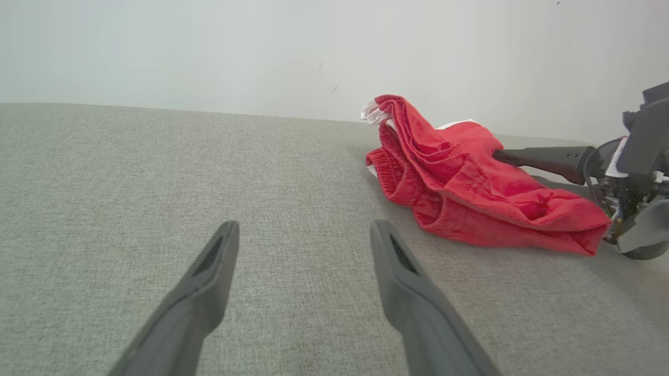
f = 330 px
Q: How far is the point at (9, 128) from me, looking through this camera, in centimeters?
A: Approximately 26.8 cm.
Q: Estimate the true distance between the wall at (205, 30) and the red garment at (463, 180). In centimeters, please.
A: roughly 43.2 cm
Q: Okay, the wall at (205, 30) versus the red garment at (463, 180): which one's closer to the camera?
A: Closer: the red garment
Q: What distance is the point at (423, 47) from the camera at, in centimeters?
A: Approximately 57.7 cm.
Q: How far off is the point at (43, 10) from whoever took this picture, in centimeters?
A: About 40.3 cm from the camera.
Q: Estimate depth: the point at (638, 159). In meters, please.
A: That's 0.215 m.
